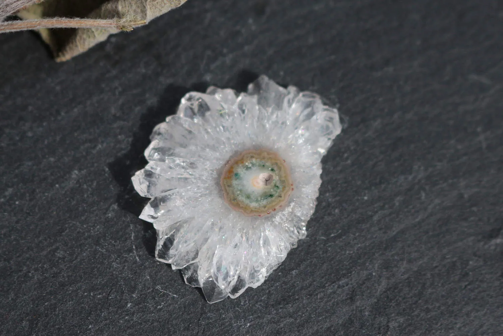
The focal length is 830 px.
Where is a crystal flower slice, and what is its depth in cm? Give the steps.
Position in the image: (234, 182)
Edges: (184, 277), (288, 87)
Span in pixels = √((288 - 184)² + (277 - 87)²) = 217 px
True span ≈ 3.8 cm
Depth = focal length · true span / span in pixels = 830 · 3.8 / 217 = 14.5 cm
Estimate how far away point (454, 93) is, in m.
0.162
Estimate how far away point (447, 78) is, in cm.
16.3
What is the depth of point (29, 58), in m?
0.154
